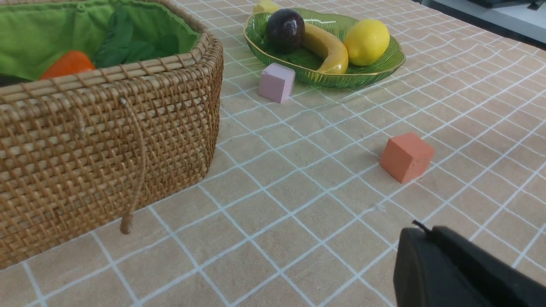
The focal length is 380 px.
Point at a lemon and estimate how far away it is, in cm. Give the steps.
Position in the image: (367, 39)
Edge pixels: (346, 48), (389, 34)
Apparent size = sqrt((389 - 346)**2 + (48 - 34)**2) = 45 px
True size ~ 7.0 cm
Depth = focal length * true size / apparent size = 380 * 7.0 / 45 = 59.1 cm
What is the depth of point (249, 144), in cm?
44.2
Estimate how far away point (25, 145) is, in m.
0.235
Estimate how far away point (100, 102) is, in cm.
25.2
